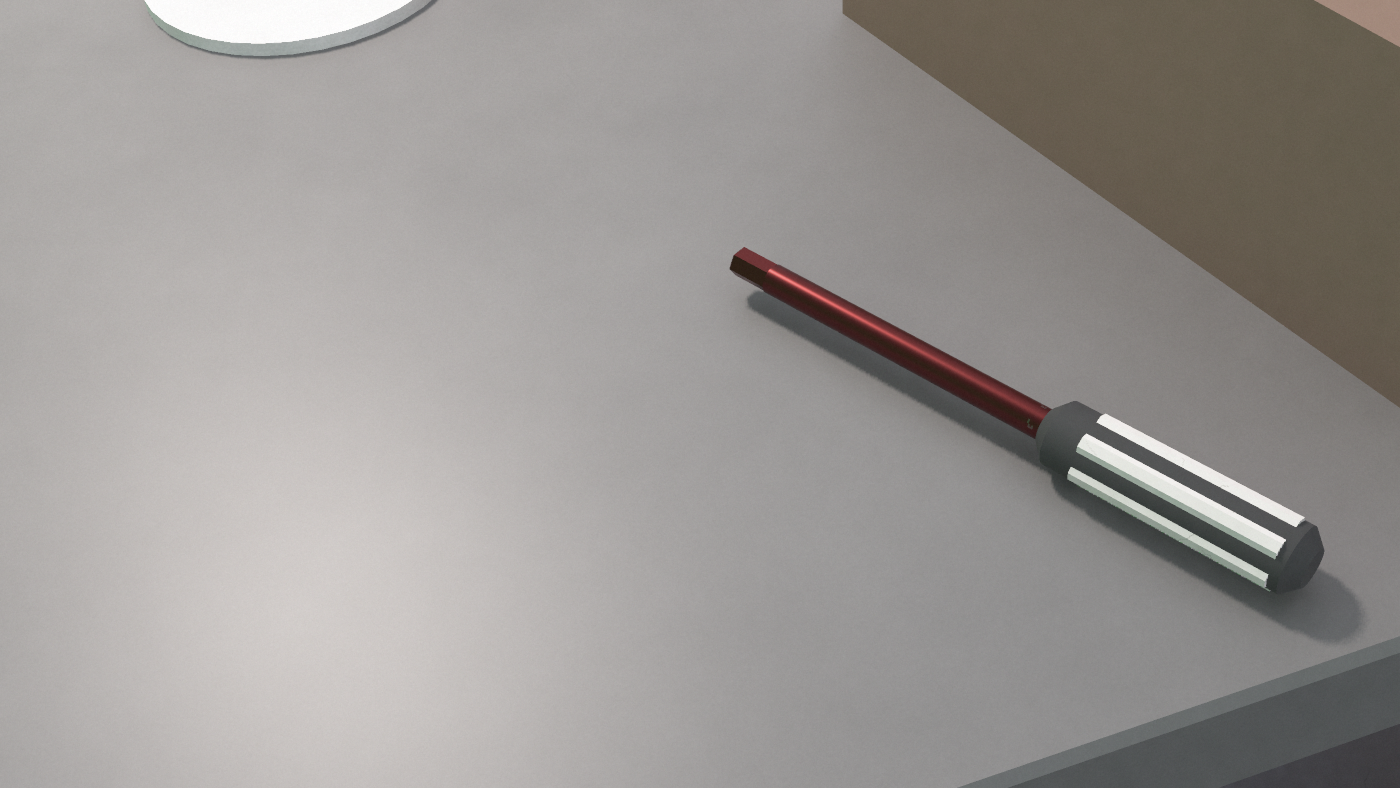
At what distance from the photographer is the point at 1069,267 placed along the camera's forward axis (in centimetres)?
38.1

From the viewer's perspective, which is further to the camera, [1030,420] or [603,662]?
[1030,420]

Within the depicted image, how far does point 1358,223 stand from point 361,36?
0.868ft

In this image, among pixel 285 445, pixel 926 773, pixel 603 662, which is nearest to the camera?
pixel 926 773

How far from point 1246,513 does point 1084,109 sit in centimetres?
11.8

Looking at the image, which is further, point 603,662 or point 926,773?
point 603,662

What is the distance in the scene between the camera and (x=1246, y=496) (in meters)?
0.312

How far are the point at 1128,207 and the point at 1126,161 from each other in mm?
12

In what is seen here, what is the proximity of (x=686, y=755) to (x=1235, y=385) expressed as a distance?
0.141 meters

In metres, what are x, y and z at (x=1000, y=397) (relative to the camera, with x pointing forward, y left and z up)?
(0.340, -0.060, -0.001)

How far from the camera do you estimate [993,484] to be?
13.30 inches

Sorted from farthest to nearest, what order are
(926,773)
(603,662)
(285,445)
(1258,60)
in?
(285,445) → (1258,60) → (603,662) → (926,773)

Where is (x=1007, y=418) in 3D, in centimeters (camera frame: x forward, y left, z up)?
(33.9, -6.1, -0.5)

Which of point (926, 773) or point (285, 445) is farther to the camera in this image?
point (285, 445)

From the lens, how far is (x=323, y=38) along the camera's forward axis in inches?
18.15

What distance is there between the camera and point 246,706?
1.024 ft

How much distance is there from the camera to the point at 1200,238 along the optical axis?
1.228 ft

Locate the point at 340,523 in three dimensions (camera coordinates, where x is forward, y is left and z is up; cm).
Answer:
(34.2, 7.2, -2.6)

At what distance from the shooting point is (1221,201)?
36.3 centimetres

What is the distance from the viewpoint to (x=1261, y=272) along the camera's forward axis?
0.362 m

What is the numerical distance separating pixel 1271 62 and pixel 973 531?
0.108m

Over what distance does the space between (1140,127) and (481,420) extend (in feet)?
0.515

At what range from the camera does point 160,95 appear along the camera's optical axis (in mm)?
453
